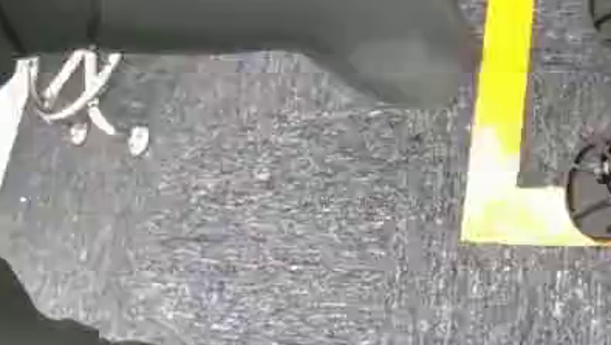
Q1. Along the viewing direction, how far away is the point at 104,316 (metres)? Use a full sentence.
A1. The range from the camera to the point at 104,316 is 1.082 metres.

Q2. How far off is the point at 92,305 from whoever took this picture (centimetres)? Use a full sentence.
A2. Relative to the camera, the point at 92,305 sits at a depth of 111.1 centimetres.

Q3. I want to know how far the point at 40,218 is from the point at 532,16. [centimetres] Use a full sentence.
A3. The direct distance between the point at 40,218 and the point at 532,16 works out to 91.7 centimetres.

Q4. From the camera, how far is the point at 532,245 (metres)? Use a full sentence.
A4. The camera sees the point at 532,245 at a depth of 0.659 metres.

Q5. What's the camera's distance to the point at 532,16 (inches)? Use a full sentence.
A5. From the lens, the point at 532,16 is about 29.0 inches away.

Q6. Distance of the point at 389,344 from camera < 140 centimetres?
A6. Yes

